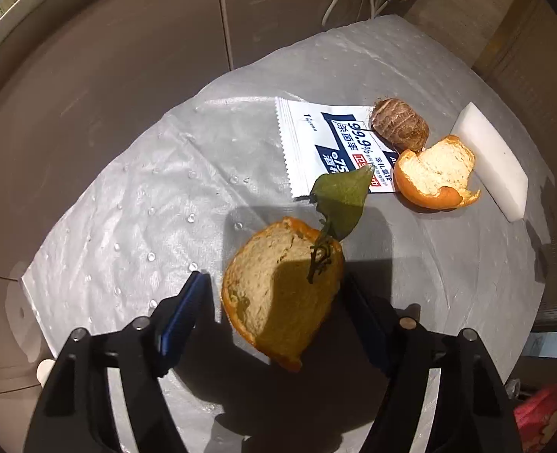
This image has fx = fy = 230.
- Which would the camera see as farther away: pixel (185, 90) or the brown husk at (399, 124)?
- Pixel (185, 90).
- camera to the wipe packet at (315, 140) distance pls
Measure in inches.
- 5.1 inches.
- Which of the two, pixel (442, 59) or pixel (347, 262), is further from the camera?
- Pixel (442, 59).
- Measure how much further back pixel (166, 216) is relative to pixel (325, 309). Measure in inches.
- 1.1 inches.
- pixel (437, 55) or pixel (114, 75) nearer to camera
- Pixel (114, 75).
